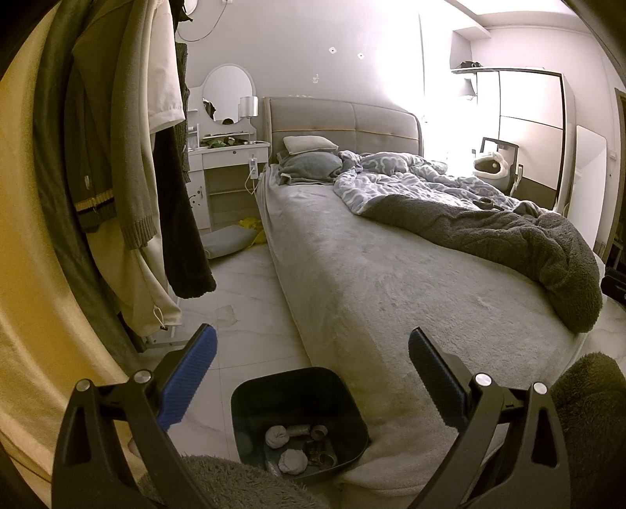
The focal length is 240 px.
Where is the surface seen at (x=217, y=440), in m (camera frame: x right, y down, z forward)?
(-0.269, 0.519, 0.506)

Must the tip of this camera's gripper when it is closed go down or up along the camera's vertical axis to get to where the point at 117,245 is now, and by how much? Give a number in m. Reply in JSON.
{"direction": "up", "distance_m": 0.066}

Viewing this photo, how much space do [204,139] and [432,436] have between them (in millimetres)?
2079

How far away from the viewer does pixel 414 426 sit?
9.51 inches

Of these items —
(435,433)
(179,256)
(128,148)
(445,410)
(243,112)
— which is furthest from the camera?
(243,112)

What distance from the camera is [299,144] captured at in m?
1.54

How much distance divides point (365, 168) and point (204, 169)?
3.831 ft

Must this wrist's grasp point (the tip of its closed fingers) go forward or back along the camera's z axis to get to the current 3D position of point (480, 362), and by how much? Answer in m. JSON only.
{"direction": "forward", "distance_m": 0.124}

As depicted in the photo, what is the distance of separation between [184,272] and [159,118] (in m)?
0.42

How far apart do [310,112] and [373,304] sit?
1.81 meters

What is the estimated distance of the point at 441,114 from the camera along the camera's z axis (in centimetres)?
209.1

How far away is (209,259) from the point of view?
144.0 centimetres

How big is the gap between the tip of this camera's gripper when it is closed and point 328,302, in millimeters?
397

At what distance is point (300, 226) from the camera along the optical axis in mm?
824

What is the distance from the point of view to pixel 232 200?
5.986 ft

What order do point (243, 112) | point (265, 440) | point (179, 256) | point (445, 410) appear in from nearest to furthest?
point (445, 410), point (265, 440), point (179, 256), point (243, 112)

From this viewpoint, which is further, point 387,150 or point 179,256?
point 387,150

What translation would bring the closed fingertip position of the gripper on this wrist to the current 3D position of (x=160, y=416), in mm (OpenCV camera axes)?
(-50, 17, -75)

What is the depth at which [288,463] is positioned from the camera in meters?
0.43

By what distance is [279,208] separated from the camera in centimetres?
114.4

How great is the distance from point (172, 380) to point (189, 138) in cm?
200.7

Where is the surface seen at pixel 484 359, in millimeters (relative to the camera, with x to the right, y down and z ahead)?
(250, 144, 257)

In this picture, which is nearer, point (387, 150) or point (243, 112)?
point (243, 112)

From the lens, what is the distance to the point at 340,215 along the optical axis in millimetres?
804

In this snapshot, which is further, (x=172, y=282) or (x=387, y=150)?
(x=387, y=150)

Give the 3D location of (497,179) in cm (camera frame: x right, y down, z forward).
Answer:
(160.9, -69.0, 152.0)

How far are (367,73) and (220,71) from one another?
1.36m
